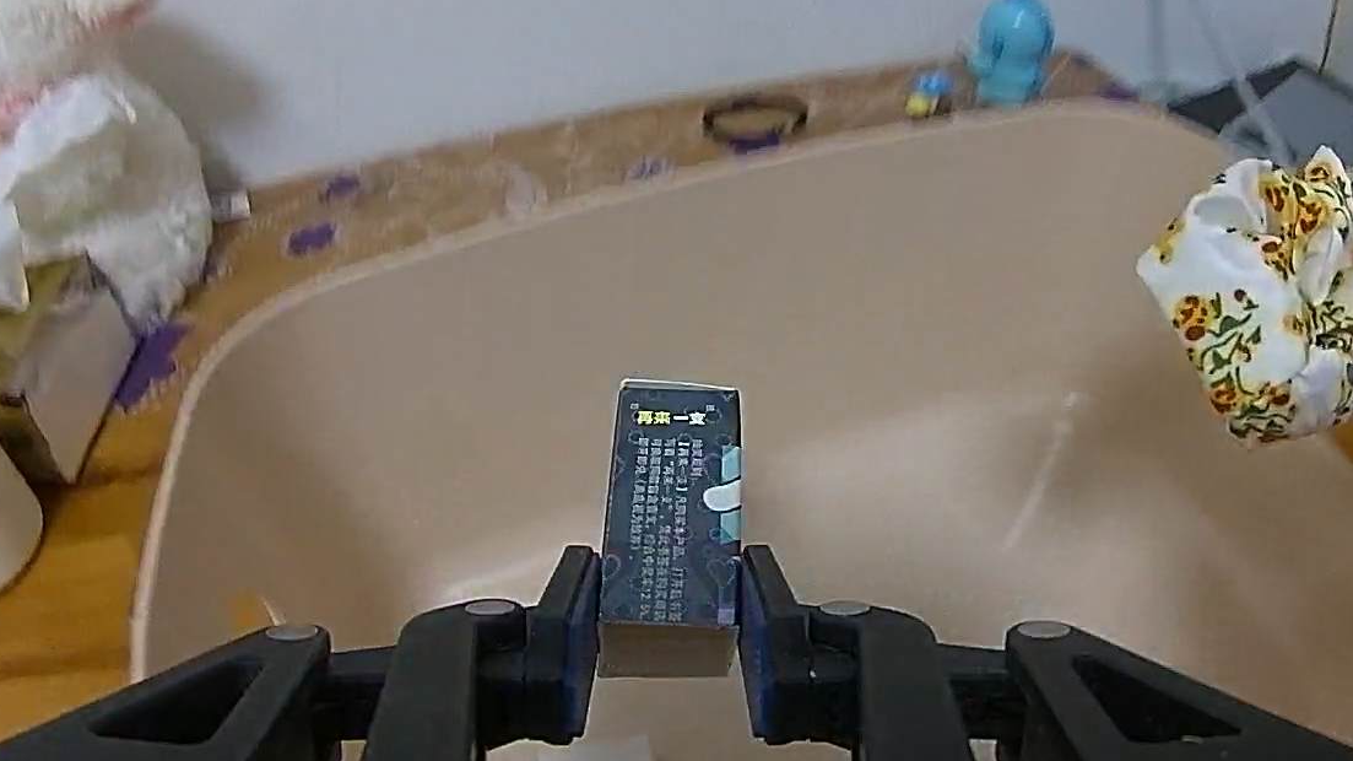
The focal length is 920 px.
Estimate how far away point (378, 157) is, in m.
0.544
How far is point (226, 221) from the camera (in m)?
0.503
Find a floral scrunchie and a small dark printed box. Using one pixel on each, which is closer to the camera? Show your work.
Floral scrunchie: pixel (1278, 274), depth: about 12.0 cm
Small dark printed box: pixel (671, 545), depth: about 14.5 cm
Comparison: 12.0 < 14.5
Closer: floral scrunchie
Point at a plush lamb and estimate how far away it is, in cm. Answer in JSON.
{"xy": [38, 119], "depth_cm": 35.0}
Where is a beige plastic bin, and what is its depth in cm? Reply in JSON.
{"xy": [978, 428], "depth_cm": 31.6}
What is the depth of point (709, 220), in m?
0.251
